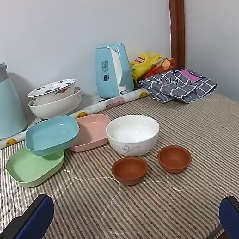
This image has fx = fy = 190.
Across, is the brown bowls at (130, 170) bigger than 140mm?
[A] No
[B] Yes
A
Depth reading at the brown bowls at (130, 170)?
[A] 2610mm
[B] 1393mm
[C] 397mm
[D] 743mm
C
